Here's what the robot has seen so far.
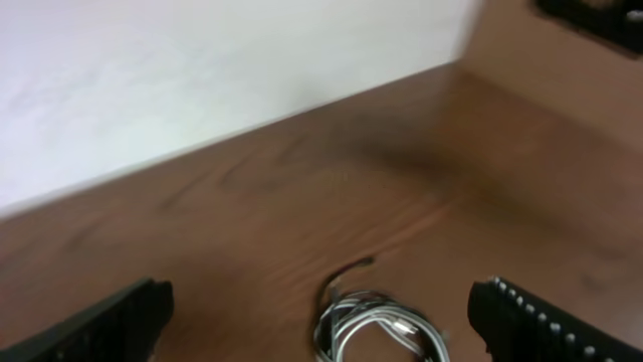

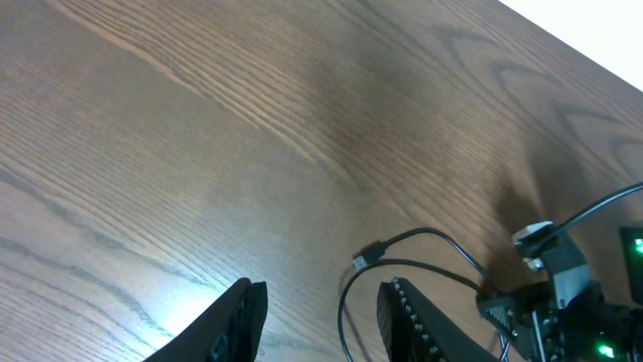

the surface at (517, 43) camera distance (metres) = 0.470
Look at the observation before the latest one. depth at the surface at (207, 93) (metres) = 0.524
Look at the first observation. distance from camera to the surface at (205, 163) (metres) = 0.550
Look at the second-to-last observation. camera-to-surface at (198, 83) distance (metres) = 0.504
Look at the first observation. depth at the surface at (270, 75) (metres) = 0.586
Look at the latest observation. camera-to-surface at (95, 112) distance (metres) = 0.377
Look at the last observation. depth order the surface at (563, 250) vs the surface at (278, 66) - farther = surface at (278, 66)
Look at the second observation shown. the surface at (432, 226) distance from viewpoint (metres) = 0.412
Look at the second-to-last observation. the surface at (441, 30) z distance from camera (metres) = 0.856
